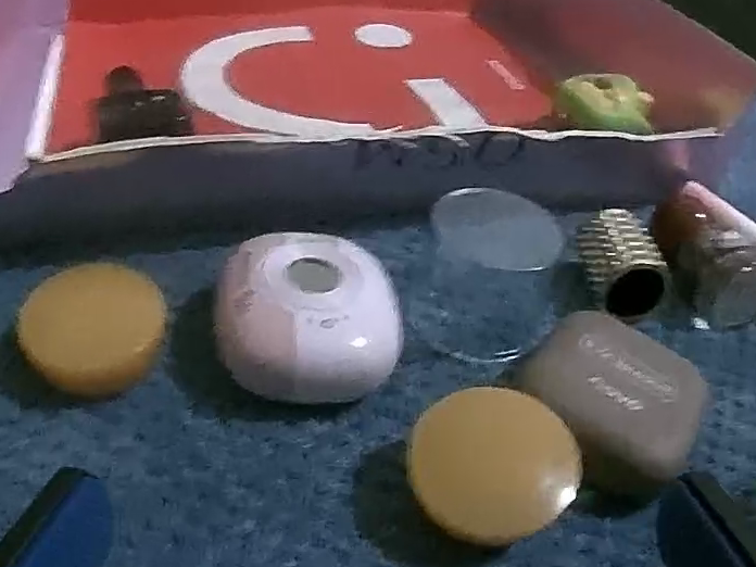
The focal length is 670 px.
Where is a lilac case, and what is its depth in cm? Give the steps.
Position in the image: (309, 332)
Edges: (213, 319), (402, 319)
Span in pixels = 402 - 213 = 189 px
Real span ≈ 4.6 cm
Depth = focal length × real span / span in pixels = 670 × 4.6 / 189 = 16.3 cm
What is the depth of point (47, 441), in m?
0.14
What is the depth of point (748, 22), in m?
1.14
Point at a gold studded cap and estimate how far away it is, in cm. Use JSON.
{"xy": [624, 273], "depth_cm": 19.4}
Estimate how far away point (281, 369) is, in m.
0.15
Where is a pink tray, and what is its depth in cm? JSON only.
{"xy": [279, 186], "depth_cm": 19.9}
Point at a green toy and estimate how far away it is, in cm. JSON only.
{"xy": [600, 101], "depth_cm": 27.0}
